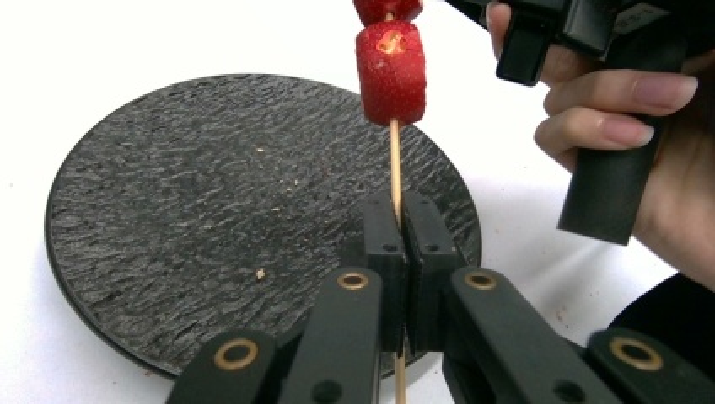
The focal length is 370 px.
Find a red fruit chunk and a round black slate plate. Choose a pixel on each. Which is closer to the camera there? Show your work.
Red fruit chunk: at (388, 51), depth ≈ 9.6 cm
Round black slate plate: at (211, 186), depth ≈ 19.2 cm
Compare the depths: 9.6 < 19.2
Closer to the camera: red fruit chunk
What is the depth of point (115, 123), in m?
0.190
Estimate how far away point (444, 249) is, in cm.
7.8
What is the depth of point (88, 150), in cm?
17.4
